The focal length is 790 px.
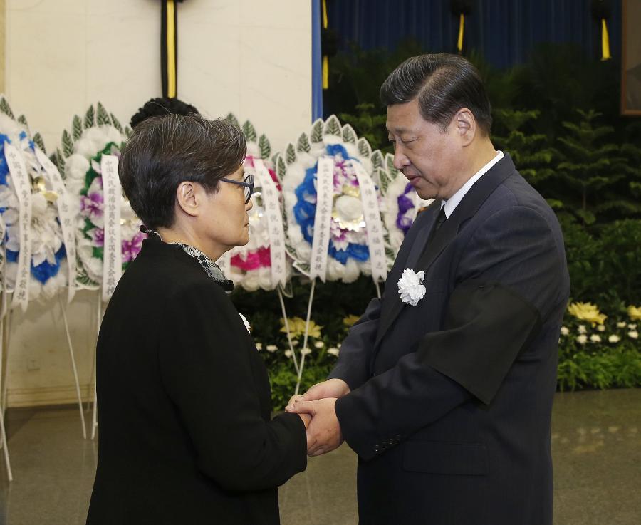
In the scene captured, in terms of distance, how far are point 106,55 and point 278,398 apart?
8.48ft

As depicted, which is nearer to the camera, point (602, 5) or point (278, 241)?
point (278, 241)

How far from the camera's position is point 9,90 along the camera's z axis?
5242mm

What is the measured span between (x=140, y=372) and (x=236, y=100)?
14.3 feet

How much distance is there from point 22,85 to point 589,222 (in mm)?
6046

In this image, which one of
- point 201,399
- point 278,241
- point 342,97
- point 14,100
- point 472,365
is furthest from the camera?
point 342,97

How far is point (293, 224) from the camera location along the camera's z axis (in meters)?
4.44

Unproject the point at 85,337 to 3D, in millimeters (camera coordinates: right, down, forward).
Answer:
(-1614, 514, 5461)

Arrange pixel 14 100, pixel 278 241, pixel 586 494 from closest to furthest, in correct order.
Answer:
pixel 586 494 < pixel 278 241 < pixel 14 100

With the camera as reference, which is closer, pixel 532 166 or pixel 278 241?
pixel 278 241

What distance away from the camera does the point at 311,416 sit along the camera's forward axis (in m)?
1.86

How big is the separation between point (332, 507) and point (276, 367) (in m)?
2.23

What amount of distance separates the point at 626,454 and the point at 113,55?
4043mm

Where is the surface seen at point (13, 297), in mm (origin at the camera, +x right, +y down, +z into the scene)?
(-1485, 169, 3846)

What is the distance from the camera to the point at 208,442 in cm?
137

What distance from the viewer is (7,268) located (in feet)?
12.8

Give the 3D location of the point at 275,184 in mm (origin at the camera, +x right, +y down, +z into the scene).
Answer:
(-250, -434, 4395)

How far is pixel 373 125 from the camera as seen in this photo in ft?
27.4

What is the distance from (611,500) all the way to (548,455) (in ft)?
6.43

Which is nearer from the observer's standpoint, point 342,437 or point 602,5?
point 342,437

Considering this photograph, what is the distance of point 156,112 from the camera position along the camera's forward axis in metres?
4.30

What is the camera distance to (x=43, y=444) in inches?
177

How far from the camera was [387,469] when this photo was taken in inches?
73.4
